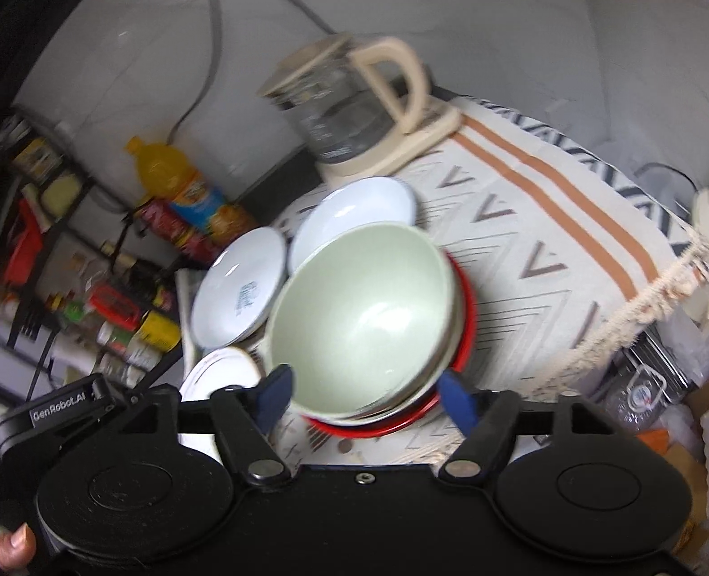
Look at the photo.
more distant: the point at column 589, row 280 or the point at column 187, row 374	point at column 187, row 374
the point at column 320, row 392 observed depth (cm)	25.7
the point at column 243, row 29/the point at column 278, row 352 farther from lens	point at column 243, row 29
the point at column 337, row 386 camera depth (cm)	27.4
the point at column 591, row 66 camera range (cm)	60.3
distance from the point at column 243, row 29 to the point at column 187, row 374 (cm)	56.7
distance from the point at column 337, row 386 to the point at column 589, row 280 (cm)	24.3
